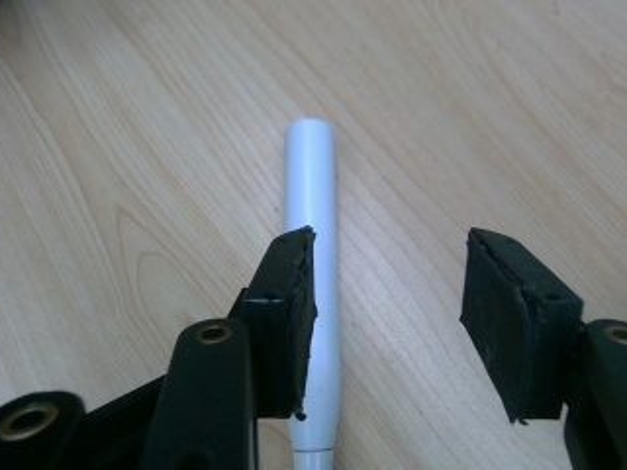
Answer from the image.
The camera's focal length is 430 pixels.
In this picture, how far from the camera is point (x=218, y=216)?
It's roughly 222 mm from the lens.
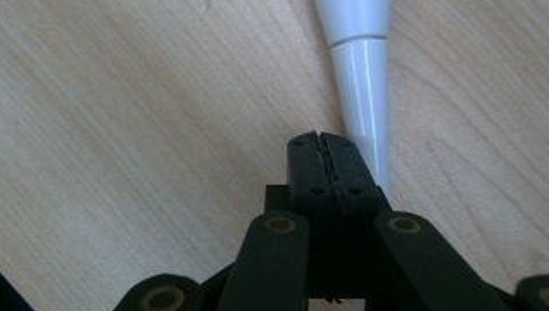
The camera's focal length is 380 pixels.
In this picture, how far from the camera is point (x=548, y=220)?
It's roughly 117 mm from the lens.
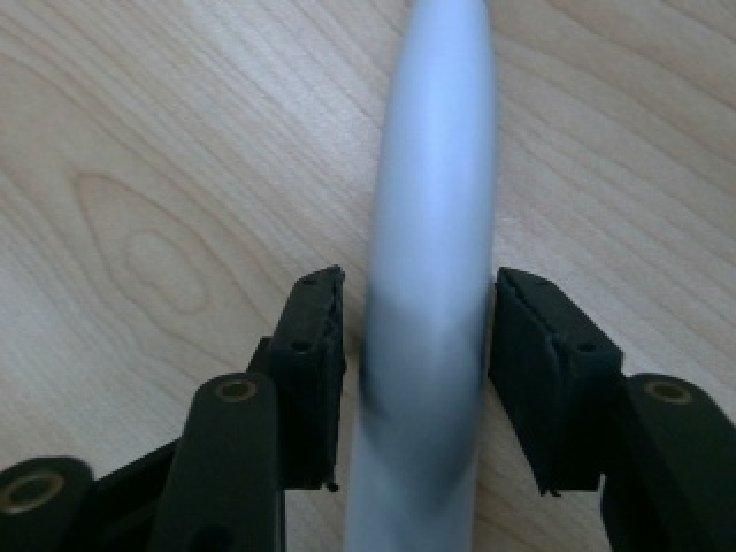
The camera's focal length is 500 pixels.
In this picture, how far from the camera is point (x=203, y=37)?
It's roughly 120 mm from the lens.
